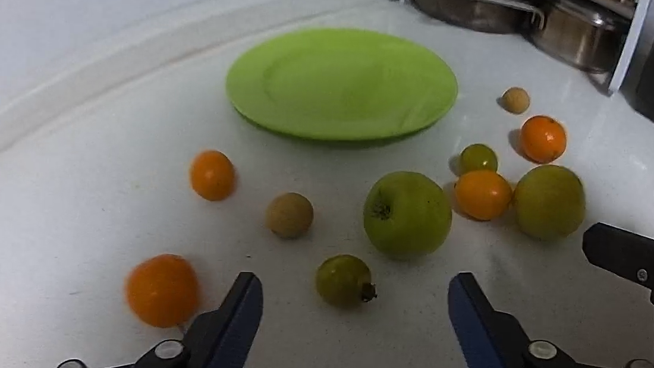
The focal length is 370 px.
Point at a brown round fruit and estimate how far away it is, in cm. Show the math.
Location: (289, 216)
Opposite edges: (280, 237), (298, 194)
Size in pixels = sqrt((298 - 280)^2 + (237 - 194)^2) = 47 px
Actual size: about 2.8 cm
Distance = focal length * actual size / size in pixels = 370 * 2.8 / 47 = 22.0 cm
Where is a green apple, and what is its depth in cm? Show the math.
Location: (407, 216)
Opposite edges: (362, 215), (452, 215)
Size in pixels = 452 - 362 = 90 px
Actual size: about 5.0 cm
Distance = focal length * actual size / size in pixels = 370 * 5.0 / 90 = 20.6 cm
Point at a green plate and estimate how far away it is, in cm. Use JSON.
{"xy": [342, 82], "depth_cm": 35.5}
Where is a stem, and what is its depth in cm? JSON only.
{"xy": [368, 292], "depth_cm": 18.0}
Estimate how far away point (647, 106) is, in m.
0.370
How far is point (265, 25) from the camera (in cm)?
46.5
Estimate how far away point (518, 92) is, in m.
0.332
